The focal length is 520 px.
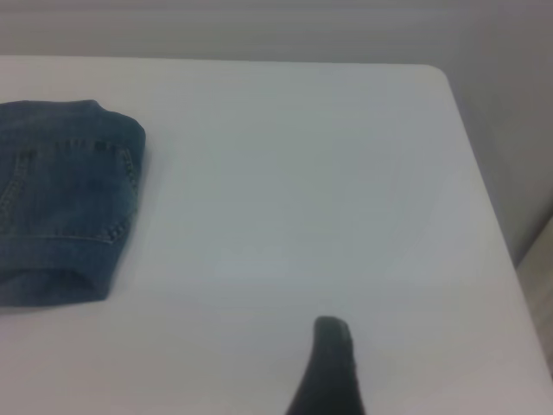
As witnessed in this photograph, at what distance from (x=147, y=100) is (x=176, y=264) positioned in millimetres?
263

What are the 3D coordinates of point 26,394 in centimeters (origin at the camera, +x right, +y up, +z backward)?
(-19.6, -14.5, -42.2)

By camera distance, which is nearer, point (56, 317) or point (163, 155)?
point (56, 317)

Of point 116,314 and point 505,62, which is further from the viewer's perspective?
point 505,62

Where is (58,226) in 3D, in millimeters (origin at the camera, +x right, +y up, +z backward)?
(-192, -12, -475)

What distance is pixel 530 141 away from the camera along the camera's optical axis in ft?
2.847

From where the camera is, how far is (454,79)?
0.811m

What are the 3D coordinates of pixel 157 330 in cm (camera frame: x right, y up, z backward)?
(-10.0, -10.3, -46.1)

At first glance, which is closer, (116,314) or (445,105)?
(116,314)

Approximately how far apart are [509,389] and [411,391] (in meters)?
0.081

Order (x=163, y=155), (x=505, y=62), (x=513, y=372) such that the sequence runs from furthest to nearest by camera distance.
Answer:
(x=505, y=62), (x=163, y=155), (x=513, y=372)

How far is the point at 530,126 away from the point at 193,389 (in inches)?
27.29

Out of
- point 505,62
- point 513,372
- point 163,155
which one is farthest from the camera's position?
point 505,62

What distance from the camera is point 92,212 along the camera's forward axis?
1.627ft

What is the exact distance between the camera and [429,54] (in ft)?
2.588

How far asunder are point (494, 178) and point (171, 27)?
1.964ft

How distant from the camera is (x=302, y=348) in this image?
0.454 m

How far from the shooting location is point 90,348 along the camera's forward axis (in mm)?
449

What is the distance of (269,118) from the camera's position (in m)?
0.656

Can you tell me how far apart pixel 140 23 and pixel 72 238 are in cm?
42.4

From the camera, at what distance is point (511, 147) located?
881 mm

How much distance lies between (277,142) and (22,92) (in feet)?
1.108

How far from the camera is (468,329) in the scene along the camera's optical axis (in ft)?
1.540
